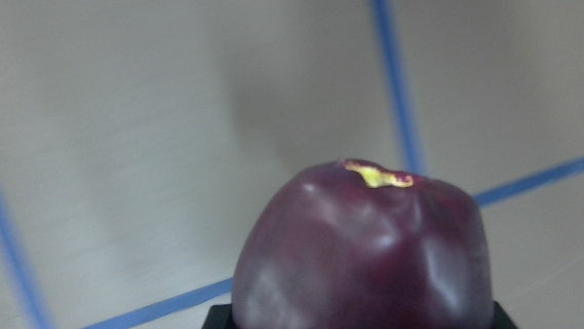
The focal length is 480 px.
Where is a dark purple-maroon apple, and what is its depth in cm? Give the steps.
Pixel: (363, 292)
Endpoints: (234, 277), (489, 277)
Span in the image = 489 - 234 = 255 px
True span: about 8.0 cm
Distance = focal length * true span / span in the image = 480 * 8.0 / 255 = 15.1 cm
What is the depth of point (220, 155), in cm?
28.3
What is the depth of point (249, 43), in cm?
27.4
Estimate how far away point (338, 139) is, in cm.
29.0
